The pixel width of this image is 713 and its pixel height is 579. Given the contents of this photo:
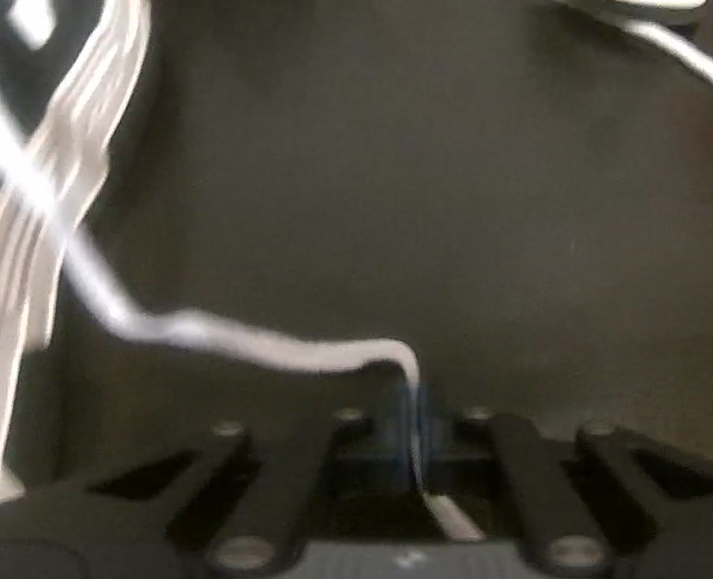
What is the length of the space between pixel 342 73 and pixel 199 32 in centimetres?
8.2

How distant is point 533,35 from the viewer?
0.220m

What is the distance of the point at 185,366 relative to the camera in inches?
7.22

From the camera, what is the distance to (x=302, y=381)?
17.7cm

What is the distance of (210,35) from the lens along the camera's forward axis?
0.242 m

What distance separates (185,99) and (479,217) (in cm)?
13.8

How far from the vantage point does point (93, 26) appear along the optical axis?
0.593 feet

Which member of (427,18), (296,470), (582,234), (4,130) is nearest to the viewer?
(296,470)

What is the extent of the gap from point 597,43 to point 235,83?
0.162 m

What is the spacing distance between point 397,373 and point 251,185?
90mm

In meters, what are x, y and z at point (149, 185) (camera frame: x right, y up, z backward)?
(-0.084, 0.041, -0.213)

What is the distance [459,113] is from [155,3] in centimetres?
18.0

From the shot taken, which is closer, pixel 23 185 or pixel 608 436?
pixel 608 436

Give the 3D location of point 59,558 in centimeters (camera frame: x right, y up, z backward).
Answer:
(-3.6, -3.2, -5.4)

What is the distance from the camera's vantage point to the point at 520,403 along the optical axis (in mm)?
166

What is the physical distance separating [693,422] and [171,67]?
25.9 cm

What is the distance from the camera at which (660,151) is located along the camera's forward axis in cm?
19.2

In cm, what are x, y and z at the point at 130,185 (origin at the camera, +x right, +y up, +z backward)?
(-9.4, 4.2, -21.5)

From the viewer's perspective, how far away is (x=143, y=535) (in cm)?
6.1

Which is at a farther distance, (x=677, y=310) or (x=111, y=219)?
(x=111, y=219)

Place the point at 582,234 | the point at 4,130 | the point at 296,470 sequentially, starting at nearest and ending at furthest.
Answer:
the point at 296,470
the point at 4,130
the point at 582,234

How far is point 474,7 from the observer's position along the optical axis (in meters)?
0.230
